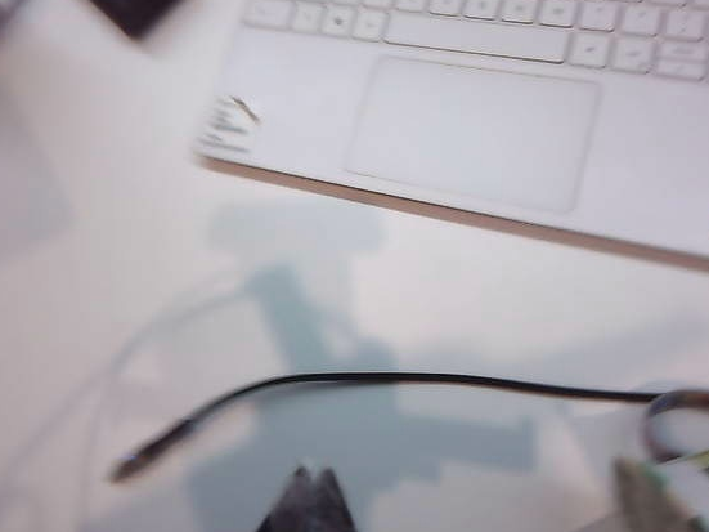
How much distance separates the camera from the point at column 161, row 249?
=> It's 32.6 cm away.
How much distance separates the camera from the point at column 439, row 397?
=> It's 26.3 cm away.
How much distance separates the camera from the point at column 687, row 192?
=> It's 24.9 cm away.
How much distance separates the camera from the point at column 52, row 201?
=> It's 35.5 cm away.
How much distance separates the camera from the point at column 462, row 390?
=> It's 26.1 cm away.
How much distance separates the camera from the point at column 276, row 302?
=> It's 29.8 cm away.
